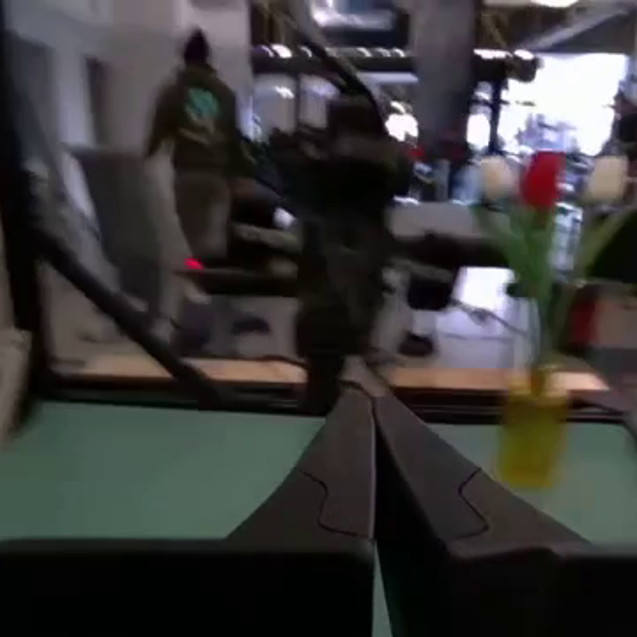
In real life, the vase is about 12 cm long.
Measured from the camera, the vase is 57 cm away.
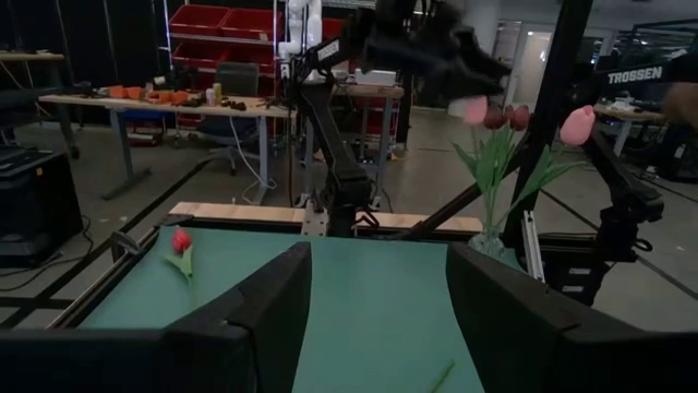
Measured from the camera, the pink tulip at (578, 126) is 45 cm away.
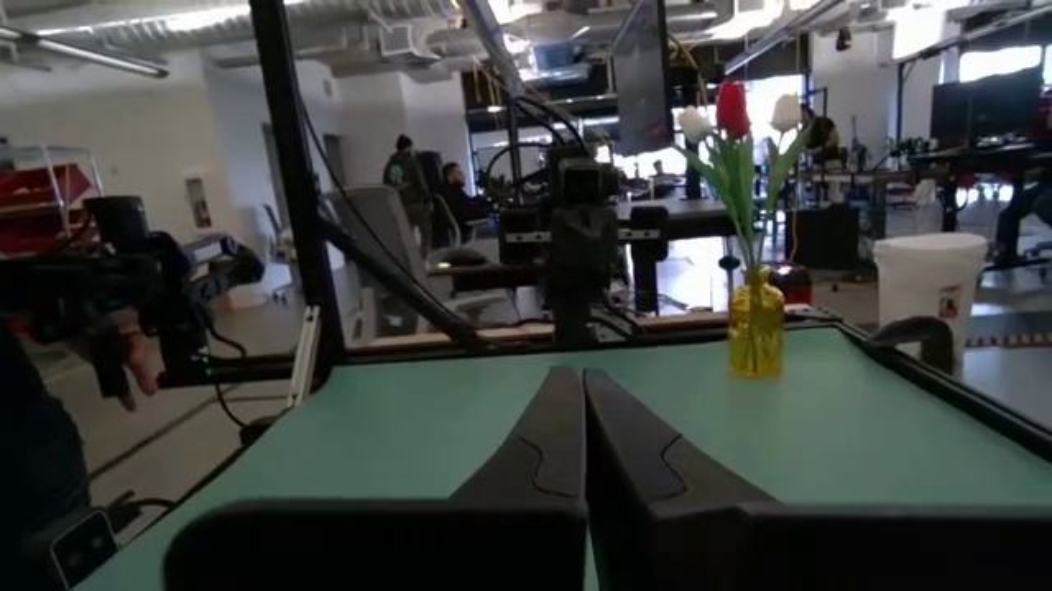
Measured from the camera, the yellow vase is 62 cm away.
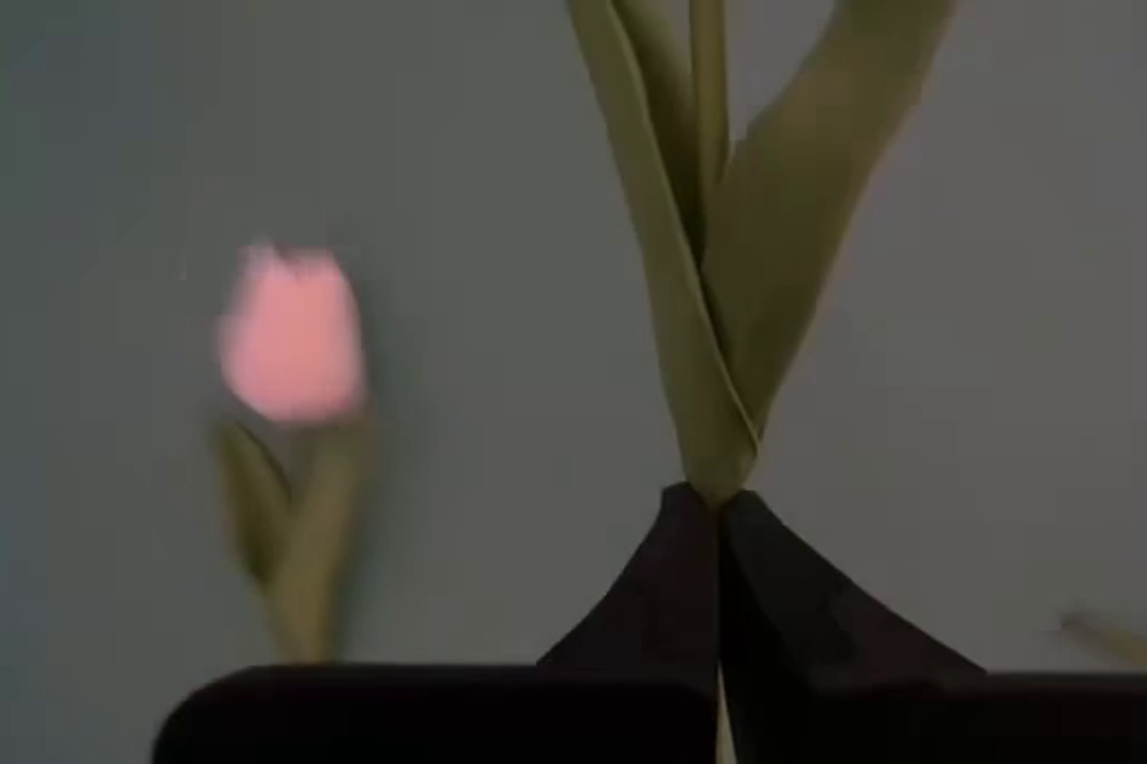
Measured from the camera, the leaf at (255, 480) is 21 cm away.
